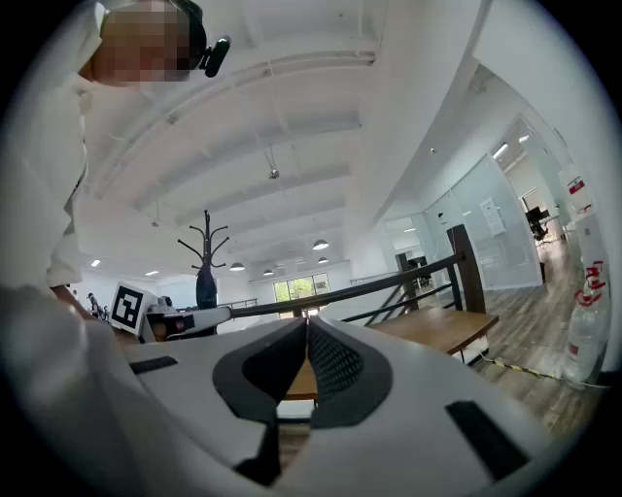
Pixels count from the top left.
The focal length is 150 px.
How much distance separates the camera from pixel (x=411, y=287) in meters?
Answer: 2.3 m
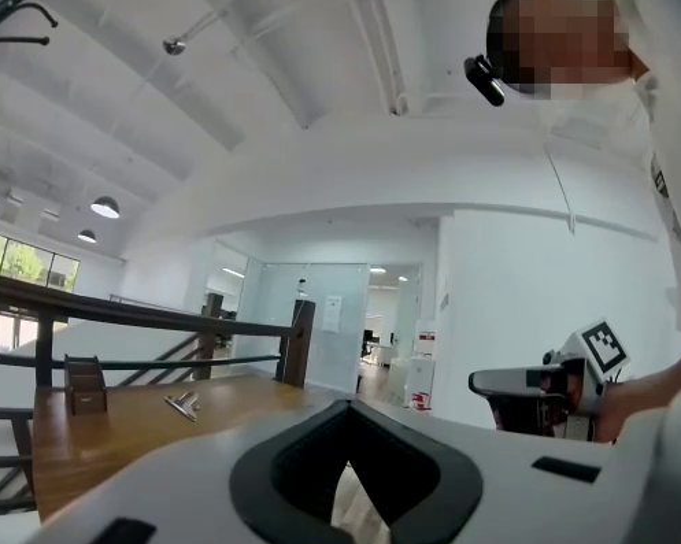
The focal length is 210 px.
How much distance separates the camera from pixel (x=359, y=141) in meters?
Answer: 2.1 m
